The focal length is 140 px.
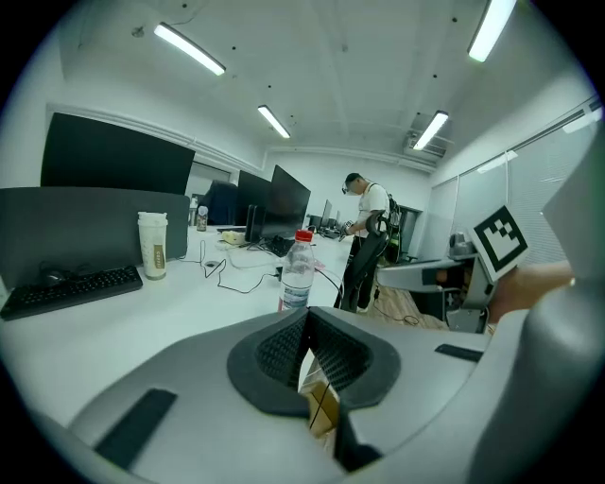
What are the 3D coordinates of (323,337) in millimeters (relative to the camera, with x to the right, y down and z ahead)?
(11, 61, 80)

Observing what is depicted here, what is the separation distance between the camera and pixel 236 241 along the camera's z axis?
812mm

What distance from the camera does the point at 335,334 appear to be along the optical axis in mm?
70

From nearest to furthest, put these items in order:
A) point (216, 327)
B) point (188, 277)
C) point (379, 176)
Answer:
1. point (216, 327)
2. point (188, 277)
3. point (379, 176)

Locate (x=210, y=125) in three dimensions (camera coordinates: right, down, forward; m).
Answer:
(-1.946, -2.351, 2.116)

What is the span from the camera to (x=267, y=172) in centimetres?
400.6

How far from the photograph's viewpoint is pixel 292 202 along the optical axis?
3.022 ft

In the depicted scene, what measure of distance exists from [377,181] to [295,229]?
10.590 feet

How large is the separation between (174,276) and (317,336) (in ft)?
1.669

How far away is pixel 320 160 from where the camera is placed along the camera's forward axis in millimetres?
3656

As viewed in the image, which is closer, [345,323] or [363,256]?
[345,323]

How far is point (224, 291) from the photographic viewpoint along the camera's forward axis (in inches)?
14.90

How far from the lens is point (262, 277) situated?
0.519 meters

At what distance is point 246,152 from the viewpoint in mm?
3257

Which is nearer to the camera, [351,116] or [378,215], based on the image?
[378,215]

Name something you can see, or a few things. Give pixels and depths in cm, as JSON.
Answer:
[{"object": "bottle", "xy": [295, 275], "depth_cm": 25.7}]

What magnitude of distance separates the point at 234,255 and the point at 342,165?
376.7 cm

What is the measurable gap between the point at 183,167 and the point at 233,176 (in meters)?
3.460
